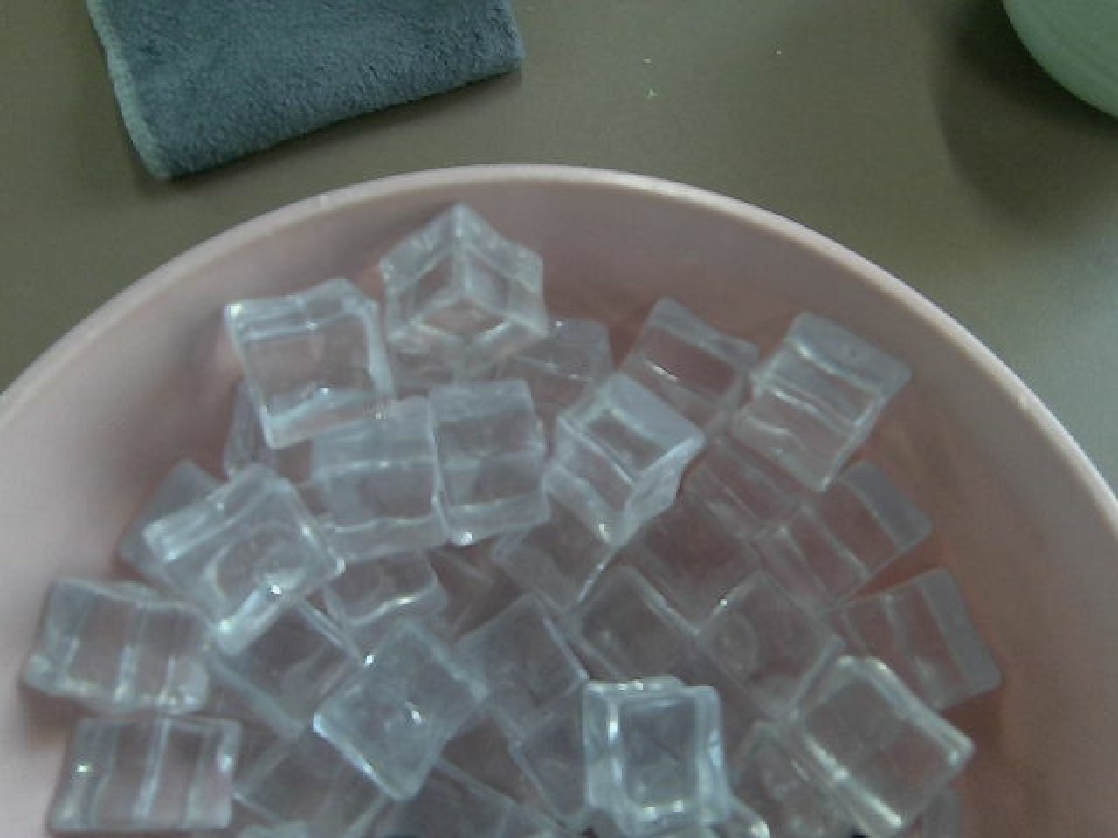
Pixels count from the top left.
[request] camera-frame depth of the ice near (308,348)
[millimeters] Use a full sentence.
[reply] From the viewpoint of this photo, the ice near (308,348) is 147 mm away.
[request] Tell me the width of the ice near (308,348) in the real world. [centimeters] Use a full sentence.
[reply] The real-world width of the ice near (308,348) is close to 2.5 cm.
